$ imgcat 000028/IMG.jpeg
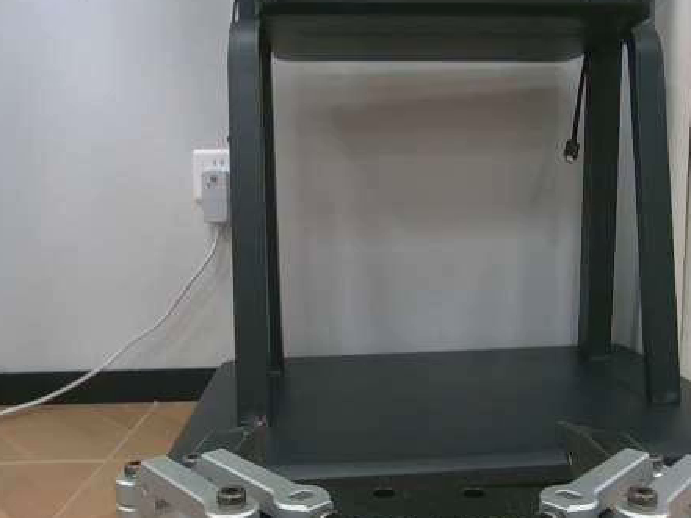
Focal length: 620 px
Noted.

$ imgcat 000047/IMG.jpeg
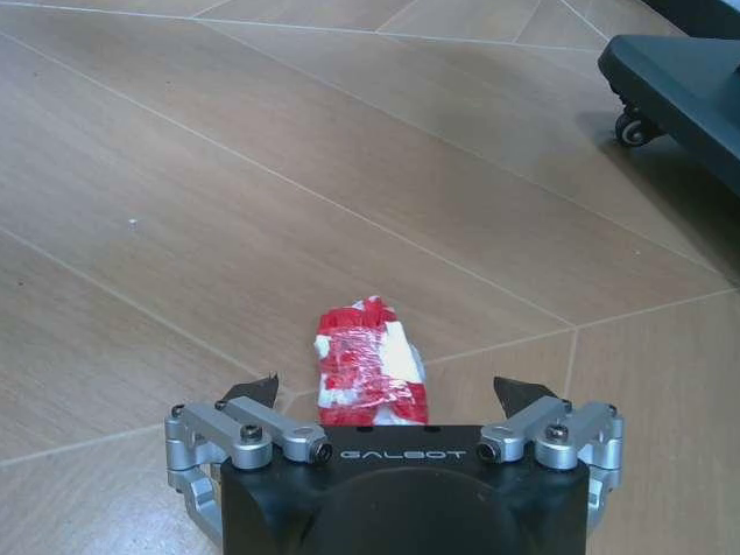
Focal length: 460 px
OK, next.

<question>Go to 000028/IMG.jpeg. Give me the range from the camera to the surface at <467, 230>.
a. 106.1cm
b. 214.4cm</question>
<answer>a.</answer>
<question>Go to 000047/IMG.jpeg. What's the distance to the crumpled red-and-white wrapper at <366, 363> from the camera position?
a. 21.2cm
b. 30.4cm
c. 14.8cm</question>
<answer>a.</answer>
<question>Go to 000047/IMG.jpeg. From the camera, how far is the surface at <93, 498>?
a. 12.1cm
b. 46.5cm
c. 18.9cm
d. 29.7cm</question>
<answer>c.</answer>
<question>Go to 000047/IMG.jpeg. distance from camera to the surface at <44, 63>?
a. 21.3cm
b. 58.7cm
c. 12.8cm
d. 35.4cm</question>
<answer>d.</answer>
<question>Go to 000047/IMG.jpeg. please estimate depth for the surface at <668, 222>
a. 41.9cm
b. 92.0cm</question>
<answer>a.</answer>
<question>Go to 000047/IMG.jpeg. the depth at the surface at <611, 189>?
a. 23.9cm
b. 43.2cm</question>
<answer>b.</answer>
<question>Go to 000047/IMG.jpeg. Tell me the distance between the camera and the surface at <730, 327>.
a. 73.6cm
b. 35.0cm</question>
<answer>b.</answer>
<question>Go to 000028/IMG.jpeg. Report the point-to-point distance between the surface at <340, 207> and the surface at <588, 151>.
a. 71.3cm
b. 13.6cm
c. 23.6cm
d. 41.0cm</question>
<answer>d.</answer>
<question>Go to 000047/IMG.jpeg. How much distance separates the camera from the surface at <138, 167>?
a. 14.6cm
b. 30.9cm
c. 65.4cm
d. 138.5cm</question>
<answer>b.</answer>
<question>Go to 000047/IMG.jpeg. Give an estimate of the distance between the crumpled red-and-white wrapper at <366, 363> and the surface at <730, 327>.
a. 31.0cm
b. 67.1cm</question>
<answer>a.</answer>
